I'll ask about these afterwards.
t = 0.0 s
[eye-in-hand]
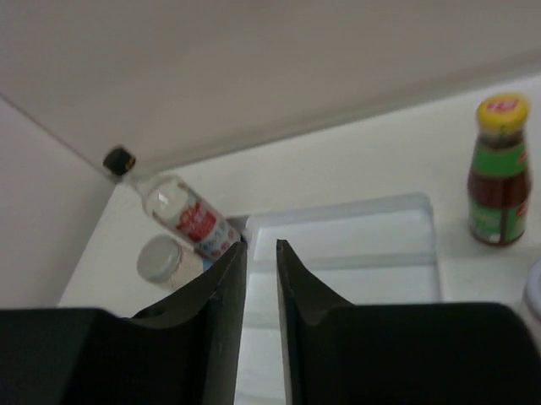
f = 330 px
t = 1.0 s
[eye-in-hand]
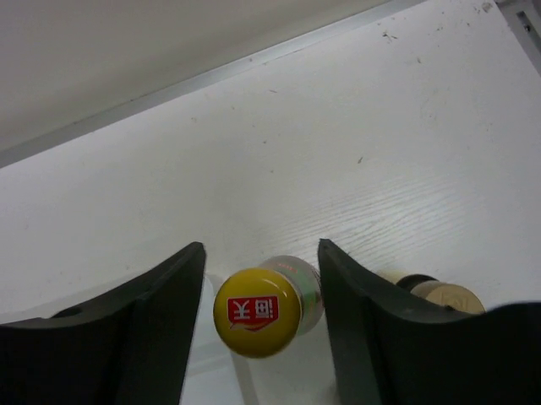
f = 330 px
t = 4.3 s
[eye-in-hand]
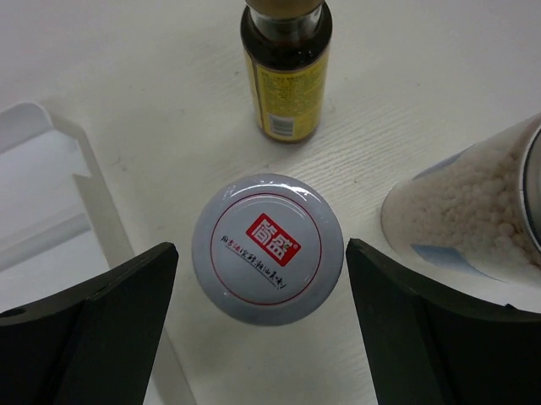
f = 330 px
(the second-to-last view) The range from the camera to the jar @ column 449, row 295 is 0.14 m.
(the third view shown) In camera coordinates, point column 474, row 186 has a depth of 0.11 m.
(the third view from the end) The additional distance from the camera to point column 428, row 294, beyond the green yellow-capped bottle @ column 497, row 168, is 0.10 m.
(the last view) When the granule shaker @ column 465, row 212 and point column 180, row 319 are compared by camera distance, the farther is point column 180, row 319.
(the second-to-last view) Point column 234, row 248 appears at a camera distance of 0.32 m.
